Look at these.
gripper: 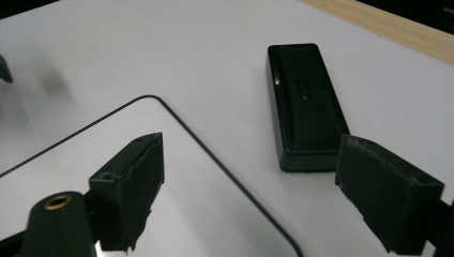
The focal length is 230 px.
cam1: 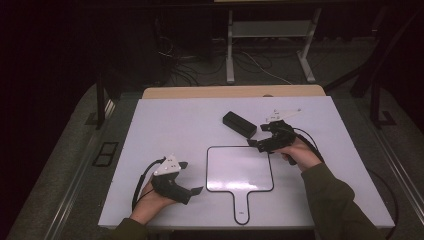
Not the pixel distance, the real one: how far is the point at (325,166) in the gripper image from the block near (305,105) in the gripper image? 2 in.
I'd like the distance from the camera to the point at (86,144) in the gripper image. 8 in.
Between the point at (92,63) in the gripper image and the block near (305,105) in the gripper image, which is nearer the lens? The block near (305,105) in the gripper image.
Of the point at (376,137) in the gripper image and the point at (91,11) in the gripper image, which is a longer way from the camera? The point at (91,11) in the gripper image.
